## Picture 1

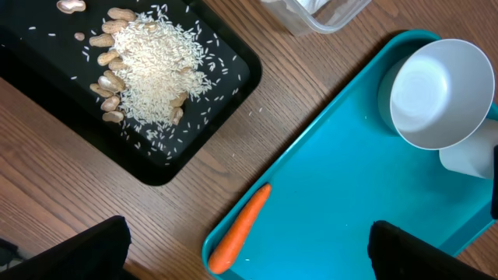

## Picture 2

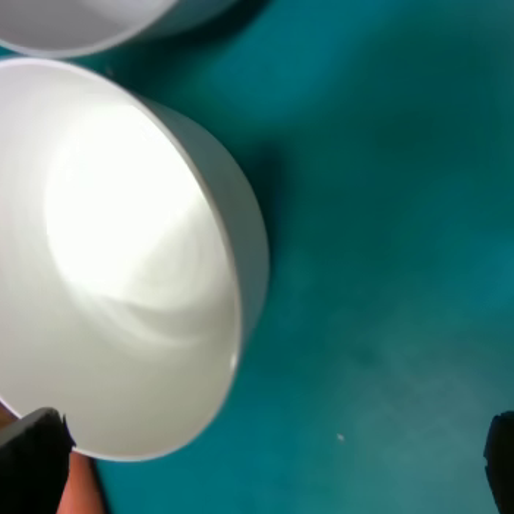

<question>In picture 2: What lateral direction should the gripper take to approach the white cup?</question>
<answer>Left.</answer>
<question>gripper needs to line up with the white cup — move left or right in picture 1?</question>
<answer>Right.</answer>
